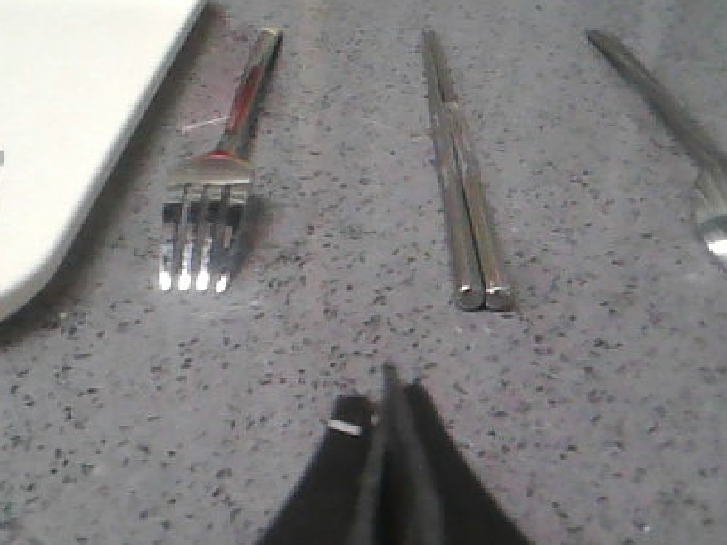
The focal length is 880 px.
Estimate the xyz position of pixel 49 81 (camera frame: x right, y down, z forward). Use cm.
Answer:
(-11.9, -7.3, 33.2)

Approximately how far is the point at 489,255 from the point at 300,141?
0.299 feet

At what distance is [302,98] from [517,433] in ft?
0.580

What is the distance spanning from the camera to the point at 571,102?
328mm

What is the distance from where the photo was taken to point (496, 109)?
323mm

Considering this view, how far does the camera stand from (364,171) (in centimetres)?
28.5

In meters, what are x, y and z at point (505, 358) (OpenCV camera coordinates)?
(0.034, 0.021, 0.213)

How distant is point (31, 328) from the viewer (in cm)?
22.0

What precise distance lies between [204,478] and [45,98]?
0.631 ft

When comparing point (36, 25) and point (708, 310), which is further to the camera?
point (36, 25)

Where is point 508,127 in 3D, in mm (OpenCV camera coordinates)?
(52, -52, 311)

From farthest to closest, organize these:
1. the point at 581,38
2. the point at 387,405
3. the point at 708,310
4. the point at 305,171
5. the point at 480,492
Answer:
the point at 581,38
the point at 305,171
the point at 708,310
the point at 387,405
the point at 480,492

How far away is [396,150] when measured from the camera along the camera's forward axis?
11.70 inches

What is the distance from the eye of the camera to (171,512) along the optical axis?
0.177 meters

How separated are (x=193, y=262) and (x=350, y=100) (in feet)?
0.378

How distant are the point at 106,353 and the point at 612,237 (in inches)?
5.68

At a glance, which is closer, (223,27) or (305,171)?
(305,171)

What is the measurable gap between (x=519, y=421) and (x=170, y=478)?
0.076 meters

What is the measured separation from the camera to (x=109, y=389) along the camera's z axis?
0.204 metres

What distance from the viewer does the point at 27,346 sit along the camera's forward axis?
0.706 ft

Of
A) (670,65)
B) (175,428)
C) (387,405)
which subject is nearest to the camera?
(387,405)

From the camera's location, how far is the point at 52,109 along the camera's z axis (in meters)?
0.313

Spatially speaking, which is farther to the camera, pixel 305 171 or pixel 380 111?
pixel 380 111
